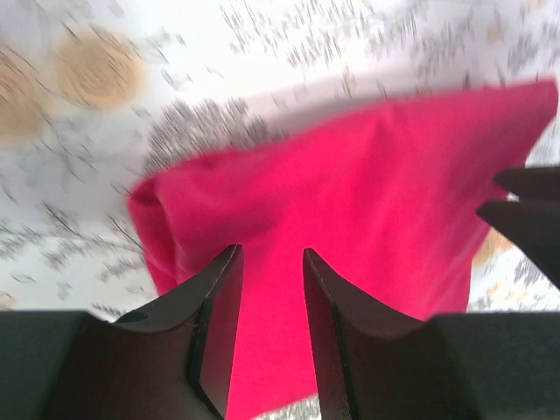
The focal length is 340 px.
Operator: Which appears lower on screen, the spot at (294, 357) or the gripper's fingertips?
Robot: In the photo, the spot at (294, 357) appears lower than the gripper's fingertips.
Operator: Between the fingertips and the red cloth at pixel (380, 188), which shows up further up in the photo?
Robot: In the photo, the red cloth at pixel (380, 188) appears further up.
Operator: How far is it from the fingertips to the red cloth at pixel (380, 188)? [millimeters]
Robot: It measures 76 mm.
